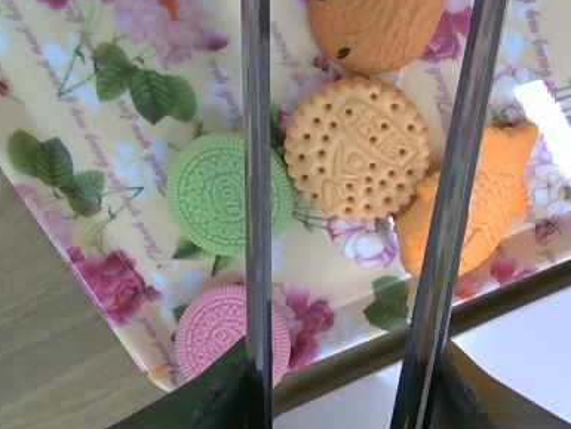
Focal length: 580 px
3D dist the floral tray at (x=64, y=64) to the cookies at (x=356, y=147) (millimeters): 101
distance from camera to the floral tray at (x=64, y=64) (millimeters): 207
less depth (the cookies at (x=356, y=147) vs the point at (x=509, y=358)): cookies at (x=356, y=147)
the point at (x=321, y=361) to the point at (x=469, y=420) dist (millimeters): 151
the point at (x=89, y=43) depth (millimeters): 204
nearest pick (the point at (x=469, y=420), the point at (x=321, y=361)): point at (x=469, y=420)
